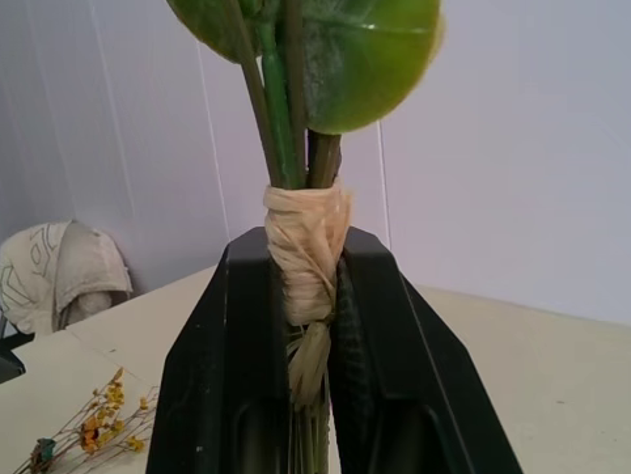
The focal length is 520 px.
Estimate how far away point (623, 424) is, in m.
0.421
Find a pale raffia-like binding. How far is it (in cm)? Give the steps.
Location: (308, 221)
Edges: (307, 190), (318, 392)
Size in the image = √((318 − 307)² + (392 − 190)²) = 202 px
Actual size ≈ 3.1 cm
Depth = focal length × actual size ÷ size in the image = 520 × 3.1 ÷ 202 = 8.0 cm
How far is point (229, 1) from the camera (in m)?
0.070
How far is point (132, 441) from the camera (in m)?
0.492
